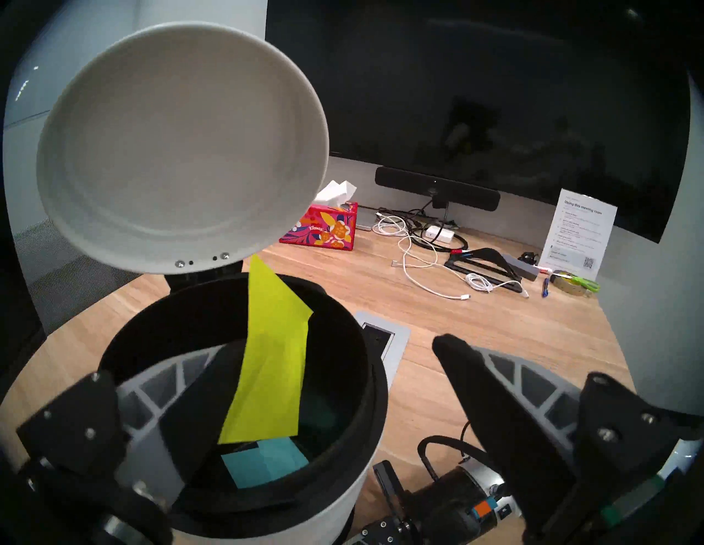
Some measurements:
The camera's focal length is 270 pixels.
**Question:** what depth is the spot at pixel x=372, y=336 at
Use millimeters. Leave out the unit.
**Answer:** 511

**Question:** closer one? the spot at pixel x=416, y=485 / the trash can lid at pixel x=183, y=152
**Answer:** trash can lid at pixel x=183, y=152

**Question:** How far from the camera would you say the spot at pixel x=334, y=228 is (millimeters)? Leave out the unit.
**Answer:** 777

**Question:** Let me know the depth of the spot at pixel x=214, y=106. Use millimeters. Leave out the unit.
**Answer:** 147

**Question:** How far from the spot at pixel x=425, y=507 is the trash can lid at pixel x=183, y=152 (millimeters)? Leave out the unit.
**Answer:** 329

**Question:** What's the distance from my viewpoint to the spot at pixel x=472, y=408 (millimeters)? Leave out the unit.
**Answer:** 82

